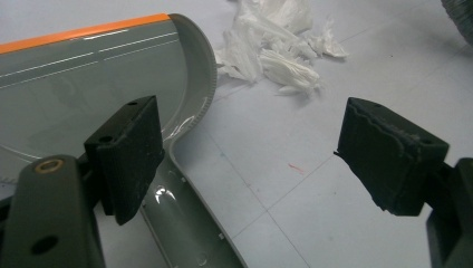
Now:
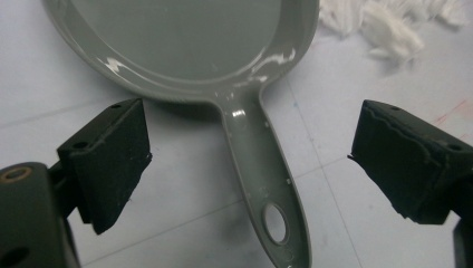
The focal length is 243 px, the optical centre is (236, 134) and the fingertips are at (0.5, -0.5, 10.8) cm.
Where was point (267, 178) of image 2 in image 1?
[200, 240]
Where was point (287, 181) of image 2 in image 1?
[219, 236]
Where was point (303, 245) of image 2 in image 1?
out of view
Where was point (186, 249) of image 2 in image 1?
out of view
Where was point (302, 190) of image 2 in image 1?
[251, 243]
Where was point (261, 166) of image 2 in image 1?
[192, 230]
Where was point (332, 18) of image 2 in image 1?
[236, 70]
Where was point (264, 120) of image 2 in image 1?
[181, 175]
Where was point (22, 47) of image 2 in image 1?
out of view
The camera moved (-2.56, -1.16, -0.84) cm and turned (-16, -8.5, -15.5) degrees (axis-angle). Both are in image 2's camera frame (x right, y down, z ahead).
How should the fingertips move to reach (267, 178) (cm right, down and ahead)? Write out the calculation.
In image 1: (200, 240)
Lens distortion: small
With the camera's turn undone = (200, 240) rotated by (16, 8.5, 15.5) degrees = (221, 159)
Parallax in x = 221 - 267 = -46 px
Pixels from centre = 221 - 236 = -15 px
Depth = (focal length * move right - pixels from centre * move ahead) / parallax = (243 * (-2.56) - (-15) * (-0.84)) / (-46) = (-622.08 - 12.6) / (-46) = -634.68 / (-46) = 13.8 cm
Right of the camera = (x - centre x) * depth / focal length = (267 - 236) * 13.8 / 243 = 1.8 cm
Down from the camera = (y - centre y) * depth / focal length = (178 - 134) * 13.8 / 243 = 2.5 cm
From the fingertips = (right, down, depth) - fingertips = (1.8, 2.5, 13.8) - (0.5, -0.5, 10.8) = (1.3, 3.0, 3.0) cm
Would closing now pinch that exact spot? no
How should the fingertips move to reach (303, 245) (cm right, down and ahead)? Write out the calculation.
In image 1: out of view, so can't triangulate
Estimated depth: about 13.7 cm
Right of the camera = (x - centre x) * depth / focal length = (303 - 236) * 13.7 / 243 = 3.8 cm
Down from the camera = (y - centre y) * depth / focal length = (245 - 134) * 13.7 / 243 = 6.3 cm
From the fingertips = (right, down, depth) - fingertips = (3.8, 6.3, 13.7) - (0.5, -0.5, 10.8) = (3.3, 6.8, 2.9) cm
Would closing now pinch that exact spot? no
